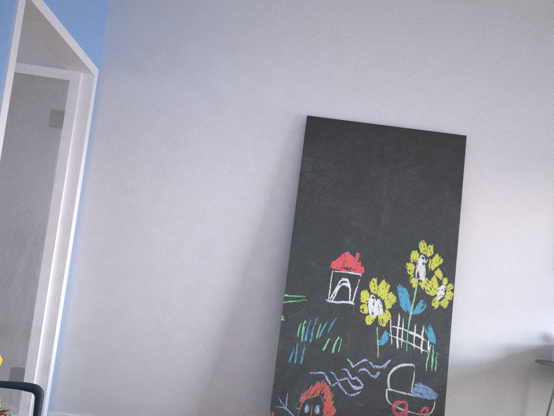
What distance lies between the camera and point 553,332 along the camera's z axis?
3.28 m

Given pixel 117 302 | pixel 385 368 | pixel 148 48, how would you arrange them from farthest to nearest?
pixel 148 48 > pixel 117 302 > pixel 385 368

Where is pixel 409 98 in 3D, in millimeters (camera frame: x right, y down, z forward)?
(800, -659, 3469)

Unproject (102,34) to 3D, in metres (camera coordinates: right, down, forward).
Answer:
(-1.05, -1.04, 3.47)

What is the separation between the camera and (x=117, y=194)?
3375 millimetres

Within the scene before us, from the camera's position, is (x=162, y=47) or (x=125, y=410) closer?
(x=125, y=410)

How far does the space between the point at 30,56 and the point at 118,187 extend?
3.20 feet

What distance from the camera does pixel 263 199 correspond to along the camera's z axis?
3.38 m

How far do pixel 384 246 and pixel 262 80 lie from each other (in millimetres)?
1241

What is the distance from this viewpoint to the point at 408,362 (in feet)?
10.1

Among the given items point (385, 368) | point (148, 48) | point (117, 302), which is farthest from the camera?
point (148, 48)

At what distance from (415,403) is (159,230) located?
177 cm

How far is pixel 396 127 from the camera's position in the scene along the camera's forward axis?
3.41m

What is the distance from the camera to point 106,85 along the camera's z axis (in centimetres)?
346

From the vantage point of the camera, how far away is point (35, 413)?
78.7 inches

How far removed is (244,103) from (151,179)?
724 mm

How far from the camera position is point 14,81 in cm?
332

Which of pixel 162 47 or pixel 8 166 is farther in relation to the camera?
pixel 162 47

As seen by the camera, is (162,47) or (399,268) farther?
(162,47)

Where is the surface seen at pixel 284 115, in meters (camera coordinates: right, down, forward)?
(0.05, -0.56, 3.45)

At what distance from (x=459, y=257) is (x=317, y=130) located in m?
1.13

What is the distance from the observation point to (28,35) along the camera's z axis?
3.50 metres

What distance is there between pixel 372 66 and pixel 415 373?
72.0 inches
